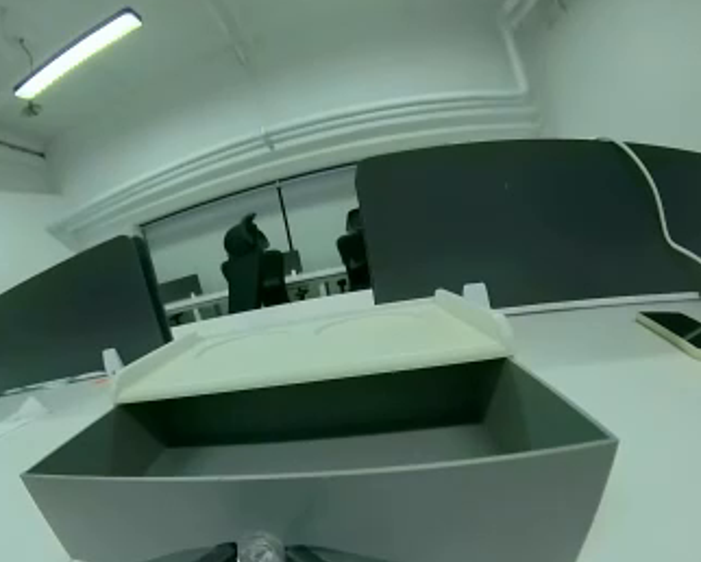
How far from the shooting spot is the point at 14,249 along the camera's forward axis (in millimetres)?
2331

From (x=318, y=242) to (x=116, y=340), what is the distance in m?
3.192

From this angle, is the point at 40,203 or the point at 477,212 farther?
the point at 40,203

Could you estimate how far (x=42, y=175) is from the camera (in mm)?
2948

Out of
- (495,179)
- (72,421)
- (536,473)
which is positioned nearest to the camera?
(536,473)

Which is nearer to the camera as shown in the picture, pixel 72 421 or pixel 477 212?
pixel 72 421

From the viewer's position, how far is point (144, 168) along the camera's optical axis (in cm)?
325.8

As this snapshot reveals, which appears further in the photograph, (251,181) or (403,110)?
(251,181)

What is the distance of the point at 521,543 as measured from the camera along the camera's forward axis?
0.317 ft

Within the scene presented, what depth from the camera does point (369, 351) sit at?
178 mm

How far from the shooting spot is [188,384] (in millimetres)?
165

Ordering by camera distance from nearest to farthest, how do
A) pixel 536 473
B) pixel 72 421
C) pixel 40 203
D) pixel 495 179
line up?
pixel 536 473 → pixel 72 421 → pixel 495 179 → pixel 40 203

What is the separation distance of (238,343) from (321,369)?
117mm

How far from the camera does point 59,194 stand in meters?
3.161

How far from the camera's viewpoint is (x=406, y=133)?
130.70 inches

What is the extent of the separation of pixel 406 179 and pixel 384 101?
2710 mm

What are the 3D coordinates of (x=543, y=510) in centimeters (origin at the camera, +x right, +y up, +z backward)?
(7.6, -7.6, -9.8)

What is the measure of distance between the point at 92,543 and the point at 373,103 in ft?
10.406

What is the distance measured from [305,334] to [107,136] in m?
4.321

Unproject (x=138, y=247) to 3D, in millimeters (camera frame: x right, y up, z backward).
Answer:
(-352, 77, -500)

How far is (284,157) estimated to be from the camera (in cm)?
331.1

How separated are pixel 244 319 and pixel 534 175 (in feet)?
2.634

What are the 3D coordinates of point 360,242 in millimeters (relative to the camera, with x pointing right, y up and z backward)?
(79, 301, -2734)
